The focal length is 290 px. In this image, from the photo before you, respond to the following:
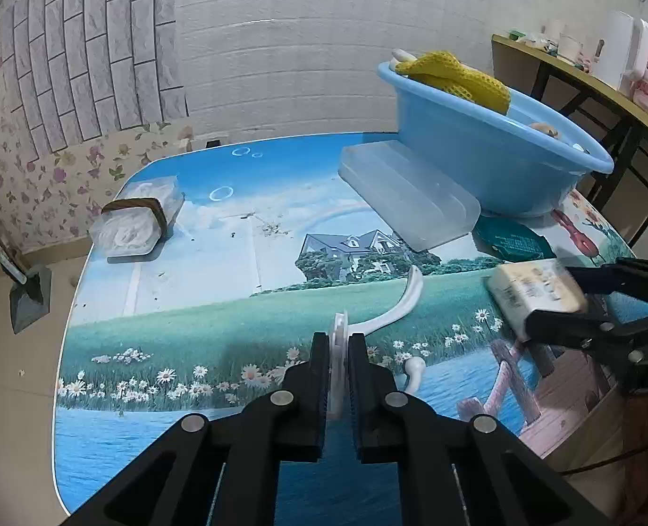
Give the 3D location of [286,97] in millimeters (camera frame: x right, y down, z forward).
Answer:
(-106, -446, 687)

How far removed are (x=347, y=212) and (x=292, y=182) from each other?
0.061m

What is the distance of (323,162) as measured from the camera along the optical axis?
0.885 feet

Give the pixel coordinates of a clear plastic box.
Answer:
[406, 196]

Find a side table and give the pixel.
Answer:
(585, 78)

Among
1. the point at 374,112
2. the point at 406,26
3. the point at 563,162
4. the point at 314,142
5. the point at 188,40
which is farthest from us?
the point at 374,112

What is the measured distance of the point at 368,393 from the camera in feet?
0.270

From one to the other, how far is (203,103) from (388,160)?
667 millimetres

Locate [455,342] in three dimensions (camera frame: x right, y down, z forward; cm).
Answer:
(7.3, 4.4, 14.4)

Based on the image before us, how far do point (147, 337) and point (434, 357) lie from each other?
0.160m

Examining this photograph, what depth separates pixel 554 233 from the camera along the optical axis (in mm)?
218

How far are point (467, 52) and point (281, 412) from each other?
0.975 metres

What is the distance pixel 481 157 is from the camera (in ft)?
0.586

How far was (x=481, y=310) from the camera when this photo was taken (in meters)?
0.158

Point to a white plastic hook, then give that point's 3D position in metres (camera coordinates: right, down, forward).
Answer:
(408,304), at (0.048, 0.023, 0.159)

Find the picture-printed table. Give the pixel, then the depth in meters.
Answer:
(193, 328), 0.147 meters

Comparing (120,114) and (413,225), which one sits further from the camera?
(120,114)

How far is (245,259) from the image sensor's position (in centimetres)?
18.2

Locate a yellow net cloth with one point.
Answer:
(458, 78)

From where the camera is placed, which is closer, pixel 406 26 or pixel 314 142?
pixel 314 142

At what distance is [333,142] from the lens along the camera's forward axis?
305mm

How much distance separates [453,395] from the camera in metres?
0.123
